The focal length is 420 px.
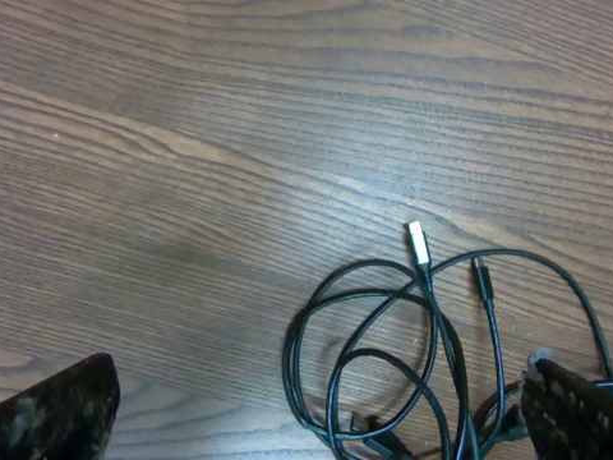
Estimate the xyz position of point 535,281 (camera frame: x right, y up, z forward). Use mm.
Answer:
(165, -37, 290)

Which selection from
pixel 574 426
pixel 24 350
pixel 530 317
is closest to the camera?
pixel 574 426

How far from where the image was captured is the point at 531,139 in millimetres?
288

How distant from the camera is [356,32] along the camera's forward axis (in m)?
0.278

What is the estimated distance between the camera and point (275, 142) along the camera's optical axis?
27.6 cm

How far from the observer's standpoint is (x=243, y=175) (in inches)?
10.83

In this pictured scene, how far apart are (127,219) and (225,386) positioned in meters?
0.127

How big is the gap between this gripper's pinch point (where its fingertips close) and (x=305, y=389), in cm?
19.9

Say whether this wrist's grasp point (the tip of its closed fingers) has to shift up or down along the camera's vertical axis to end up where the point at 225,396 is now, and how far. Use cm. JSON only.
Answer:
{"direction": "down", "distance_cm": 7.7}

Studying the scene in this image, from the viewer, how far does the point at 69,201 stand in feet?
0.880

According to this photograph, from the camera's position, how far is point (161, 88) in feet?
0.888

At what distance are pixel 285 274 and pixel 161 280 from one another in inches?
3.15

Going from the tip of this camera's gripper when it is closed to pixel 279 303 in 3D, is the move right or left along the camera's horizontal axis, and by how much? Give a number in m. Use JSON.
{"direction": "left", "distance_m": 0.021}

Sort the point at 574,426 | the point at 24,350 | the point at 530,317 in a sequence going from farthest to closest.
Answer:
the point at 530,317 > the point at 24,350 > the point at 574,426

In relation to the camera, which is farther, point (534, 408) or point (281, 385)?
point (281, 385)

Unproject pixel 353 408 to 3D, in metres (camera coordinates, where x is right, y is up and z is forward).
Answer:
(0.032, -0.122, 0.283)

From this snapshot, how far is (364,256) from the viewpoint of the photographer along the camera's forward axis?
28.1 centimetres

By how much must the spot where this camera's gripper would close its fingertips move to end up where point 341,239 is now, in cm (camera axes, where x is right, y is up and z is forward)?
(2.1, 2.7, 18.5)

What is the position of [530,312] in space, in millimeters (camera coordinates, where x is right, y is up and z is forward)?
(161, -59, 290)

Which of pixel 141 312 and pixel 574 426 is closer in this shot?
pixel 574 426

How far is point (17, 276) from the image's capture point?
0.267 m

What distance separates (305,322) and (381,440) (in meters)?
0.098

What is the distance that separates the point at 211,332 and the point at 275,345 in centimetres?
4.3

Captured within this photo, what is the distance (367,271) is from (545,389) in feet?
0.648

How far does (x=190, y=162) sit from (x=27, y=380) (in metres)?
0.172

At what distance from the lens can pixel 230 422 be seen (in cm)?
27.7

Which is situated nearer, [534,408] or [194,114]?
[534,408]
